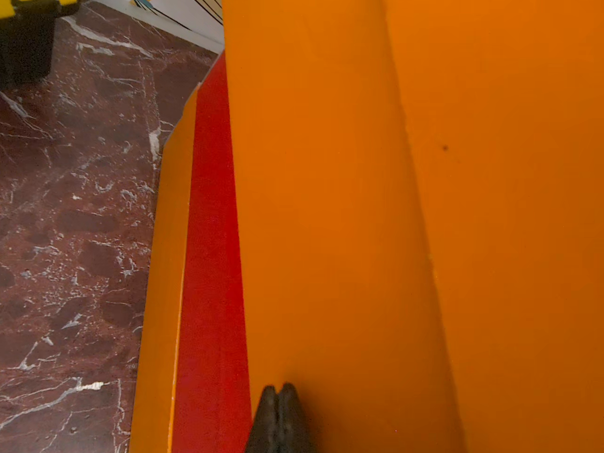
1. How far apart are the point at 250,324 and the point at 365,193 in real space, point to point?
~2.5 in
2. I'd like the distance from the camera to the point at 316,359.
~3.7 in
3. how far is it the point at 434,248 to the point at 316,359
~1.8 in
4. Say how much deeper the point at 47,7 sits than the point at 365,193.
~4.7 in
